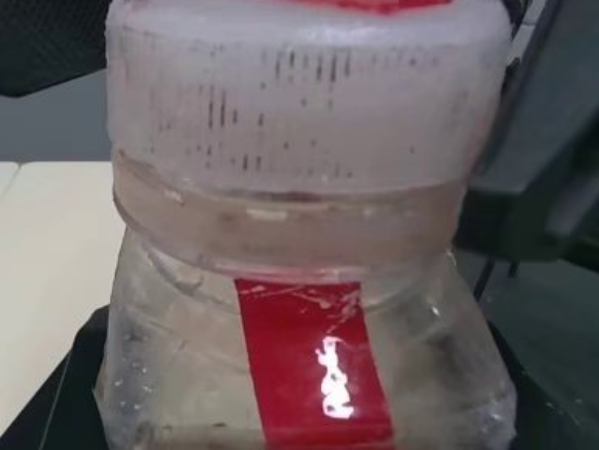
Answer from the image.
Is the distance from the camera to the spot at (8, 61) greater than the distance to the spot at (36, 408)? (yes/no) yes
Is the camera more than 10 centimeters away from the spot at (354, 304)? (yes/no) no
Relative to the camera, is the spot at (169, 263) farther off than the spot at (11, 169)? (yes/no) no
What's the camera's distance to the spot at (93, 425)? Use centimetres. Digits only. 6.1
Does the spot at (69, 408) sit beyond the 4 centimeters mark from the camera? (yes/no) yes
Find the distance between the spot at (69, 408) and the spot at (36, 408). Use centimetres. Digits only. 0.4
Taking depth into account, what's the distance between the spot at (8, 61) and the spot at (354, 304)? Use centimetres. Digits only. 6.5
